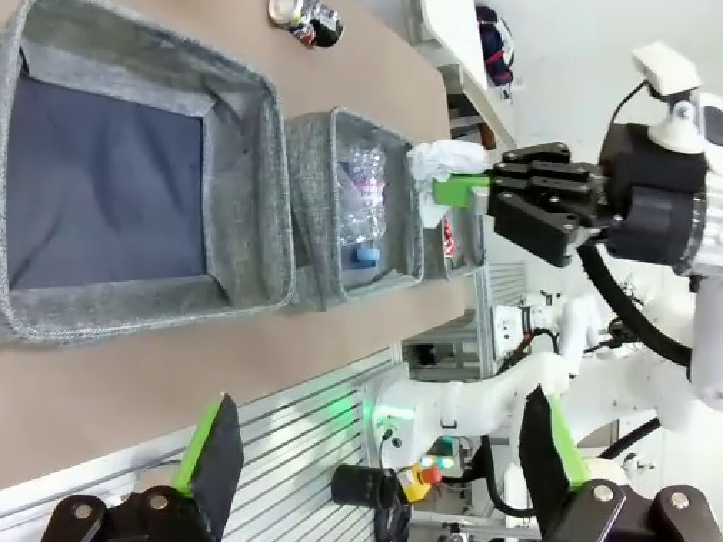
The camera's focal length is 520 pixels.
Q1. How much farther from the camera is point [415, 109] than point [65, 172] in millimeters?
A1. 686 mm

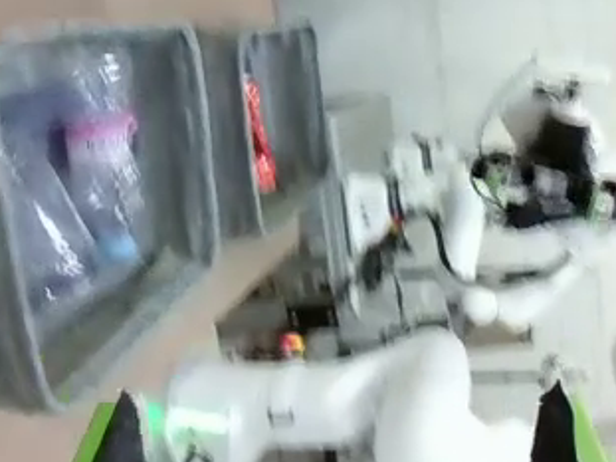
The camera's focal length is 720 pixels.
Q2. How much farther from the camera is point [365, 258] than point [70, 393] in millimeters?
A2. 1654 mm

